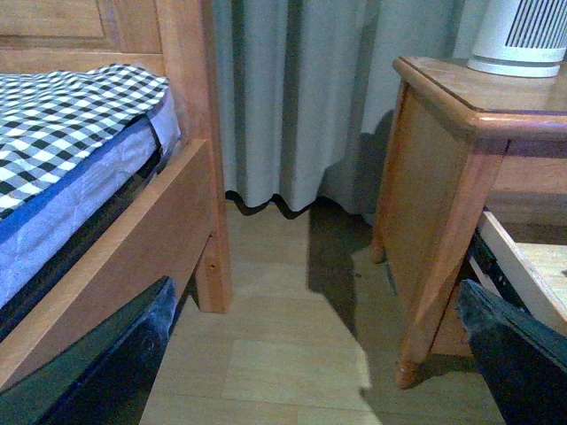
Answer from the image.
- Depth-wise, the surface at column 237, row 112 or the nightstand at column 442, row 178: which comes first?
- The nightstand at column 442, row 178.
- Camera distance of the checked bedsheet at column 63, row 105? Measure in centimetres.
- 34.3 centimeters.
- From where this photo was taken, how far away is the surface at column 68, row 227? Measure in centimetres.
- 28.6 centimeters.
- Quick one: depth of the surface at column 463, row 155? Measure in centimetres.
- 39.6 centimeters.
